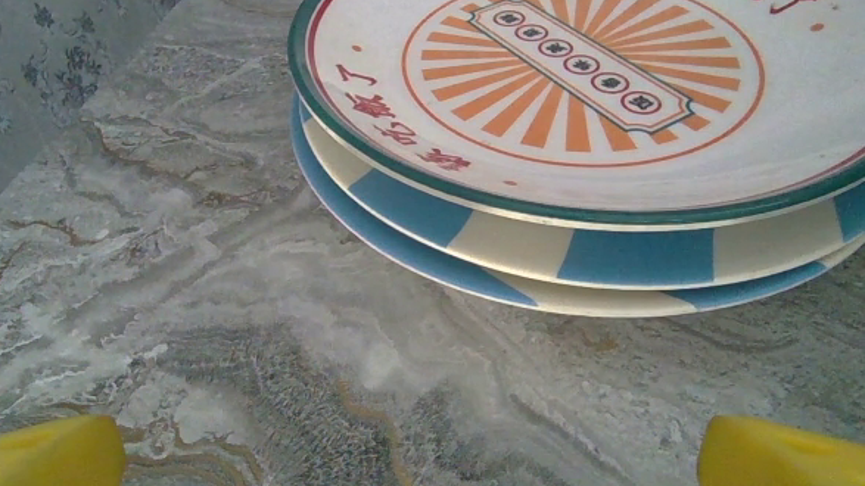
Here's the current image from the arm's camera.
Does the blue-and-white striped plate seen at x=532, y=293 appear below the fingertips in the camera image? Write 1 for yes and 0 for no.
0
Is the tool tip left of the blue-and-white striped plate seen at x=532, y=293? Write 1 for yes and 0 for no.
1
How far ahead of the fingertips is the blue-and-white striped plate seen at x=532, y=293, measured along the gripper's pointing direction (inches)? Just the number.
2.2
